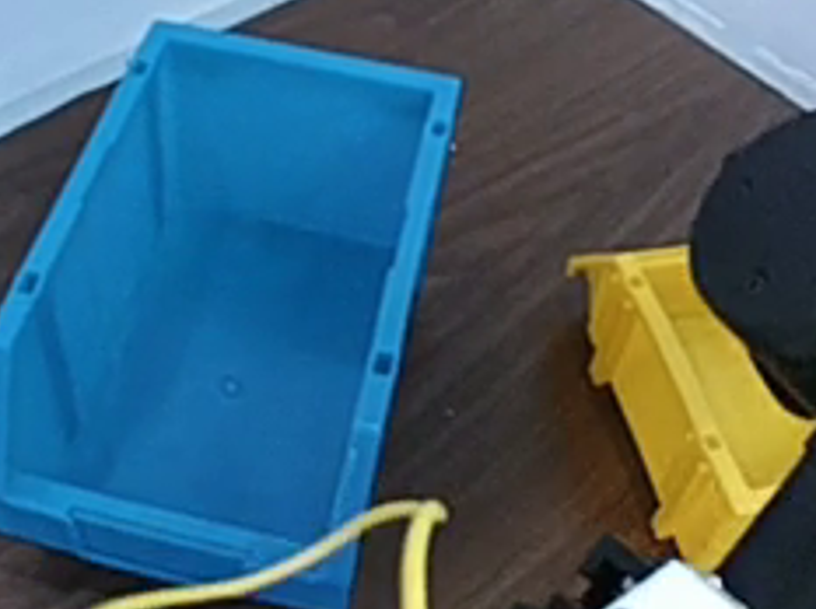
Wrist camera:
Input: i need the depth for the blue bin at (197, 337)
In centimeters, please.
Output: Around 56.6 centimeters
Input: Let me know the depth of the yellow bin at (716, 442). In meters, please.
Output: Around 0.465 meters
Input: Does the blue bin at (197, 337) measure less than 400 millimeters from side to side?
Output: Yes
